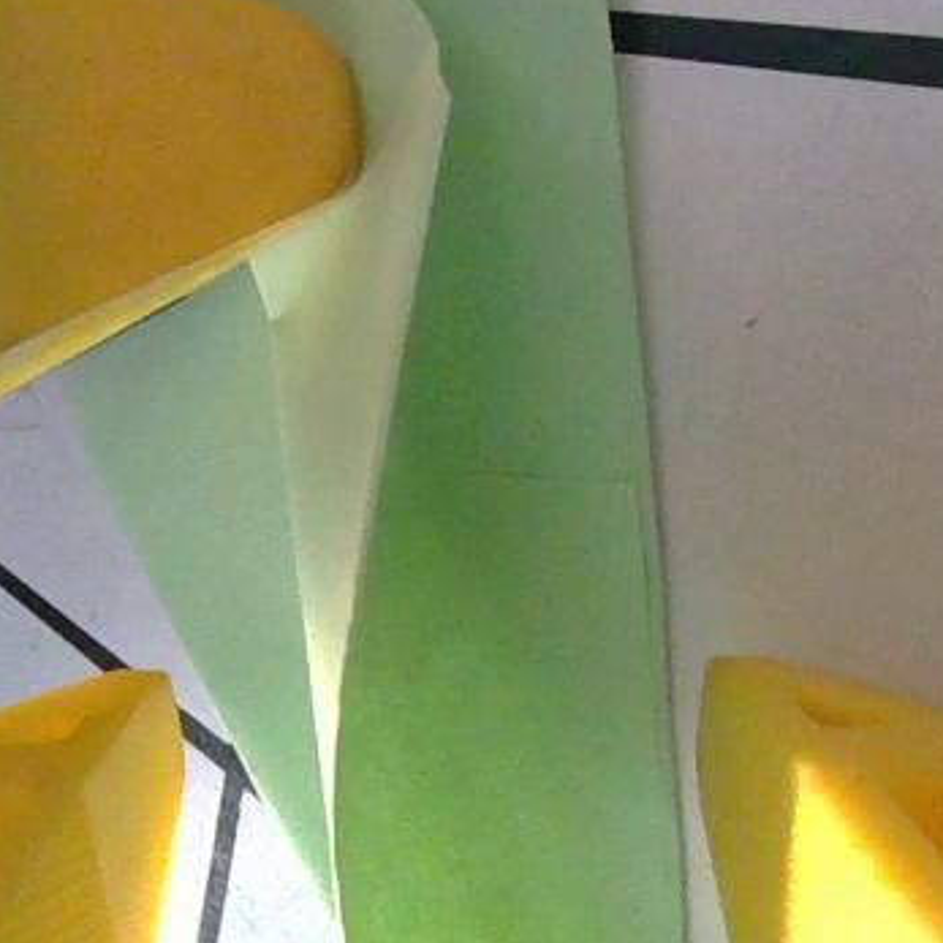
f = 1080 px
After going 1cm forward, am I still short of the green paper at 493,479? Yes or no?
yes
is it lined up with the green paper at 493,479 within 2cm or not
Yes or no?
yes
